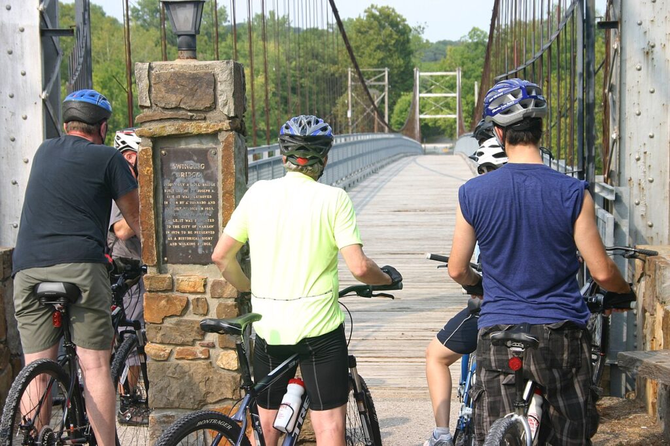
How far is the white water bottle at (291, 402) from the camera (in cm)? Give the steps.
Edge pixels: (300, 379), (281, 432)
Actual size ≈ 17.3 cm
Apparent size = sqrt((300 - 281)^2 + (432 - 379)^2) = 56 px
Focal length ≈ 1840 px
Depth = focal length * actual size / apparent size = 1840 * 17.3 / 56 = 568.4 cm
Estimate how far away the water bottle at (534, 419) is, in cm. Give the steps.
Edge pixels: (539, 395), (533, 445)
Actual size ≈ 14.3 cm
Apparent size = sqrt((539 - 533)^2 + (445 - 395)^2) = 50 px
Depth = focal length * actual size / apparent size = 1840 * 14.3 / 50 = 526.2 cm
